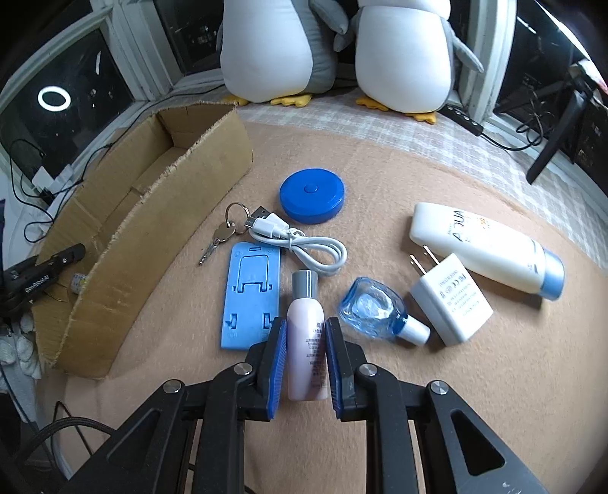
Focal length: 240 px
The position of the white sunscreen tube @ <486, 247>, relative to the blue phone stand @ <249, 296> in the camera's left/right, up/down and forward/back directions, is 156 mm right, 32 mm up and 26 mm back.
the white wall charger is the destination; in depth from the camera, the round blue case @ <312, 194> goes closer
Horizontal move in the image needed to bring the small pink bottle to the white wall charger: right.
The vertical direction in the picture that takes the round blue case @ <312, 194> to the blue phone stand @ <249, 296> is down.
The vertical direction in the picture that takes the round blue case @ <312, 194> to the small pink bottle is down.
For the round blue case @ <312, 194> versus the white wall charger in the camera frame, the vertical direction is up.
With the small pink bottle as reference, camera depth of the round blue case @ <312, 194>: farther.
